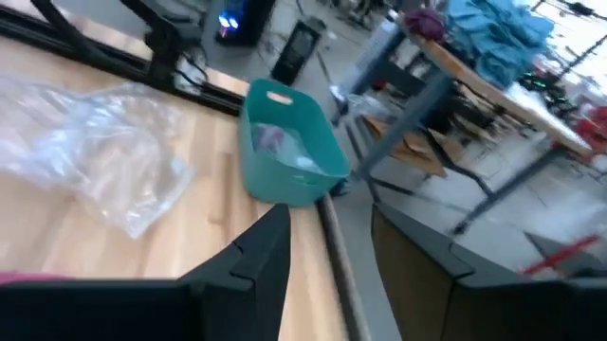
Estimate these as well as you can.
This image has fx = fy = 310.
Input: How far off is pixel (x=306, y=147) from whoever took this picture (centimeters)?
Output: ~74.8 centimeters
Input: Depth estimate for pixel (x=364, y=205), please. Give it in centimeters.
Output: ~211.8 centimeters
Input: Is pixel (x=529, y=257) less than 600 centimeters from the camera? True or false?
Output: True
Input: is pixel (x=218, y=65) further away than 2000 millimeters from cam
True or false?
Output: True
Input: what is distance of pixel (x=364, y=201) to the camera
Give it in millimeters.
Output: ~2146 millimeters
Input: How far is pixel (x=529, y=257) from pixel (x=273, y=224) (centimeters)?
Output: ~357.8 centimeters
